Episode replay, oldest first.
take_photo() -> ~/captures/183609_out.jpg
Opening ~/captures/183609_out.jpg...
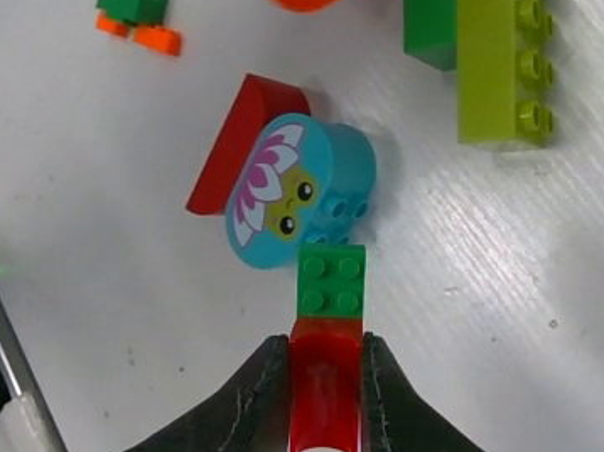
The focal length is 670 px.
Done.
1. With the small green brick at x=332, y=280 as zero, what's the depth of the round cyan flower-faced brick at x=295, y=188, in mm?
about 98 mm
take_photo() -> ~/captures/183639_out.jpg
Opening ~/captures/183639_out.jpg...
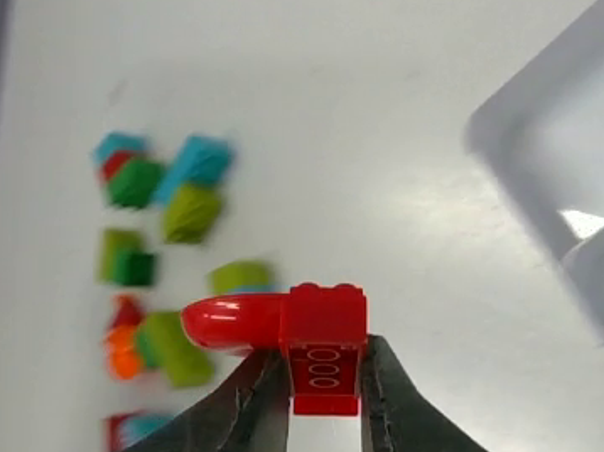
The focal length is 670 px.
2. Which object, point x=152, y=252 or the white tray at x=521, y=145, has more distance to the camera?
point x=152, y=252
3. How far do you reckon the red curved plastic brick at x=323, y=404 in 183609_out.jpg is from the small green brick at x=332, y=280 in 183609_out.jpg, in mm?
about 28 mm
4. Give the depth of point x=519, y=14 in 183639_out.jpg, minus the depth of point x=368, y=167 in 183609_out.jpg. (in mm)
112 mm
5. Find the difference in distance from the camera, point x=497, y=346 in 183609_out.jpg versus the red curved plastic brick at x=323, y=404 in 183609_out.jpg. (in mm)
about 89 mm
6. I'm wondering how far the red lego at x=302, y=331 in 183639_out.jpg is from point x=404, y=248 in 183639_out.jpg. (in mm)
about 291 mm
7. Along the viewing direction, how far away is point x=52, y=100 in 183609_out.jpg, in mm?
about 393 mm
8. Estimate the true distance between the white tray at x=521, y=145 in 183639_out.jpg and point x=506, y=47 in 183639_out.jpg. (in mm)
about 58 mm
